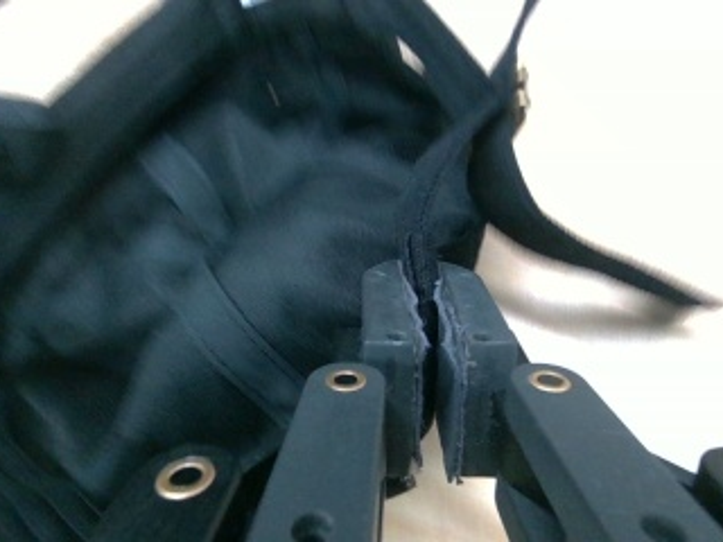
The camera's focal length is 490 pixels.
Which sits further from the lens, the spot at pixel column 136, row 186 or the spot at pixel column 692, row 240? Format: JSON
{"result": "spot at pixel column 136, row 186"}
